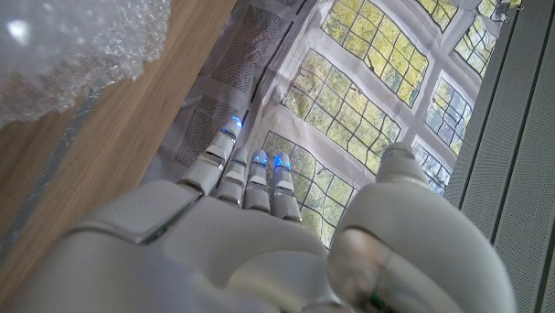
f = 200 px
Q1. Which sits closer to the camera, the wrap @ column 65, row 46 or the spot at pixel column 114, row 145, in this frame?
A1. Should be the wrap @ column 65, row 46.

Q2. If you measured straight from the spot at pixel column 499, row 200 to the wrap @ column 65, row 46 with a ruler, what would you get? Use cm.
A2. Just about 161.3 cm.

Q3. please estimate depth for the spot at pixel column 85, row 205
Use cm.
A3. Somewhere near 30.3 cm.

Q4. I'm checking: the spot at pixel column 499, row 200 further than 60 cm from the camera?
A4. yes

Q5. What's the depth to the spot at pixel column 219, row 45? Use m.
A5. I'd say 0.522 m.

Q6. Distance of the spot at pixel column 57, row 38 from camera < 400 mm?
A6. yes

